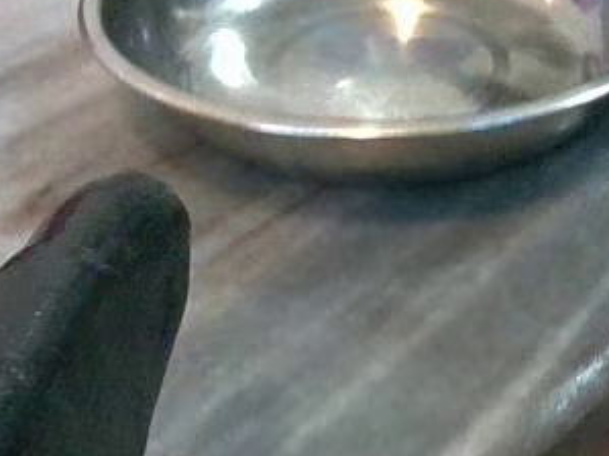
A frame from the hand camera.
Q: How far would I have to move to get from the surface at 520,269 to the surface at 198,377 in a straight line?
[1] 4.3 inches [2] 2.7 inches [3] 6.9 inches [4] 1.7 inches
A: [2]
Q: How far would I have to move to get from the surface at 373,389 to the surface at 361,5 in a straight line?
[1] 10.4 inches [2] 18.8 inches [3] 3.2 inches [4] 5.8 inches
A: [4]
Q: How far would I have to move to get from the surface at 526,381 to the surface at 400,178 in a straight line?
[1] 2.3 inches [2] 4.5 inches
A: [1]
